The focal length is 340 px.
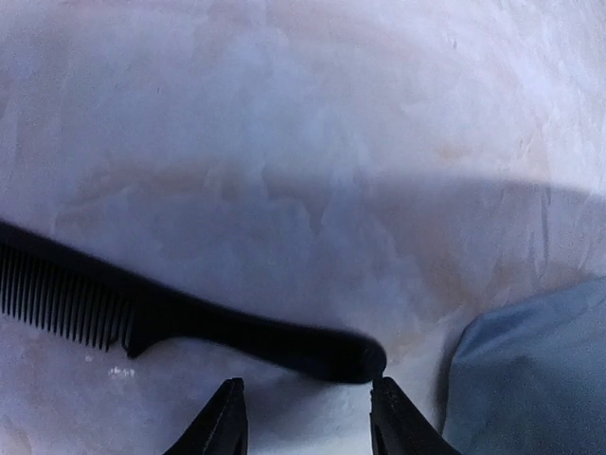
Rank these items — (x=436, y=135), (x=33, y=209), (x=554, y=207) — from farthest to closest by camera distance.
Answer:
(x=554, y=207), (x=436, y=135), (x=33, y=209)

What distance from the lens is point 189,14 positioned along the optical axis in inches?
3.27

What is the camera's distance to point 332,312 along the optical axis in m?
0.101

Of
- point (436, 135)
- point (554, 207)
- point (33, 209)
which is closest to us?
point (33, 209)

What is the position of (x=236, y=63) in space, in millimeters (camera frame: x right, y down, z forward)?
(-20, -48, 88)

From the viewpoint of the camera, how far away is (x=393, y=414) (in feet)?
0.231

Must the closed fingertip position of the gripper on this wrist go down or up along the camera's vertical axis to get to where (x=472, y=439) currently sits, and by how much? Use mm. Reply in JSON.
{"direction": "down", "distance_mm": 26}

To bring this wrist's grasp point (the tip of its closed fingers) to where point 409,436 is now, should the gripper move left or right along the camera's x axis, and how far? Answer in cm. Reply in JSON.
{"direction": "right", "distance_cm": 2.2}

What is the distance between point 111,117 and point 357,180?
0.075 m

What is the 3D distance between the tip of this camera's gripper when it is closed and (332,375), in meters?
0.011

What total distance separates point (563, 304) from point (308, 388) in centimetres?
12.3

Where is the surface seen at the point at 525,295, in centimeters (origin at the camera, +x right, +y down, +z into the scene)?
(9.8, 3.0, 12.5)

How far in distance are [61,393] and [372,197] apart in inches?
4.74

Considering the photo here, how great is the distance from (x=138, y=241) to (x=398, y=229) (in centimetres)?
7.8

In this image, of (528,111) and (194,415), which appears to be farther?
(528,111)

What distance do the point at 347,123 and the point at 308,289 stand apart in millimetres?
51

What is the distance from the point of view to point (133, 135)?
82mm

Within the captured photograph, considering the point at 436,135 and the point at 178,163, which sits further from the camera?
the point at 436,135

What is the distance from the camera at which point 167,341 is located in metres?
0.088

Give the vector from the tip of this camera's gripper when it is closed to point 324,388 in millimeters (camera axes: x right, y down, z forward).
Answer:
(5, 2, 8)

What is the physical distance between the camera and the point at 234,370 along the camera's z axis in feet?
0.308

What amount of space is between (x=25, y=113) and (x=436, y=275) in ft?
0.476

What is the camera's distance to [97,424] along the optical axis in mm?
83

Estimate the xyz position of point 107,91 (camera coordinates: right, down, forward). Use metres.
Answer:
(-0.056, -0.039, 0.079)

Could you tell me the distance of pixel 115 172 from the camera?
0.082 m

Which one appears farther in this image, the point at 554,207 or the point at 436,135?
the point at 554,207

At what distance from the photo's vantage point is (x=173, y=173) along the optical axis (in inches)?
3.39
